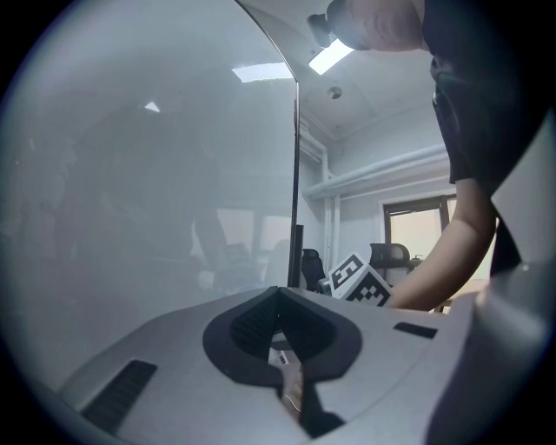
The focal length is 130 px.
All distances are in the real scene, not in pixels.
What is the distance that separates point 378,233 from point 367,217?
0.293 metres

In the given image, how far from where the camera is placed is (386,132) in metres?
1.445

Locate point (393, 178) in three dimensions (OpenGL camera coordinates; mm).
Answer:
(1440, 550, -1278)

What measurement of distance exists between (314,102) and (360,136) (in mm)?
931

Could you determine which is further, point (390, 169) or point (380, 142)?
point (380, 142)

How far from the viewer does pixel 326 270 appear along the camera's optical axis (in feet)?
6.751

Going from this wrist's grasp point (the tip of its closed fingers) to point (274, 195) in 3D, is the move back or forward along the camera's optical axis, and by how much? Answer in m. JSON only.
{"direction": "forward", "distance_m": 0.144}

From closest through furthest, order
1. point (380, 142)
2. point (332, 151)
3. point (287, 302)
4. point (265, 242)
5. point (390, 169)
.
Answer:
1. point (287, 302)
2. point (265, 242)
3. point (390, 169)
4. point (380, 142)
5. point (332, 151)

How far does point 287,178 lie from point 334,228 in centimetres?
195.5

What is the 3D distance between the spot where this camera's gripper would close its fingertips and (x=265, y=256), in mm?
123

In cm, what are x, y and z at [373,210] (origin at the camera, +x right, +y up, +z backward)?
(144.1, 18.0, -172.0)

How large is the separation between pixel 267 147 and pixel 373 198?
2127mm

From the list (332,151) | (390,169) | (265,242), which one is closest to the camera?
(265,242)

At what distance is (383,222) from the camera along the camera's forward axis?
1.695 meters

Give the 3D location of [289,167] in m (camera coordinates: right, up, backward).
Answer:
(0.027, 0.132, -0.298)

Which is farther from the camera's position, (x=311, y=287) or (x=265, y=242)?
(x=311, y=287)

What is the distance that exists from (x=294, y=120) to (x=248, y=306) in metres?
0.434

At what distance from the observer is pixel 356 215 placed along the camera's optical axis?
1.914 m

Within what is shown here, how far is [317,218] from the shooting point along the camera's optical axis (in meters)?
2.375

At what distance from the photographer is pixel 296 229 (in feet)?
0.958

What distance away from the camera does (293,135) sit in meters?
0.317

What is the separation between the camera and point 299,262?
287mm

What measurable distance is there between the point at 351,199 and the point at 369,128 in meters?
1.289

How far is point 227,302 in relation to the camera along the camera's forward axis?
7.3 cm

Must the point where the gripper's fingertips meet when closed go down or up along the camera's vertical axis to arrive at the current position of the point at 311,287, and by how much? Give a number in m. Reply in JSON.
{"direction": "down", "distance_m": 0.931}

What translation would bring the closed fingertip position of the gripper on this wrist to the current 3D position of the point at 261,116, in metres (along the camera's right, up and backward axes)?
(-0.041, 0.268, -0.110)
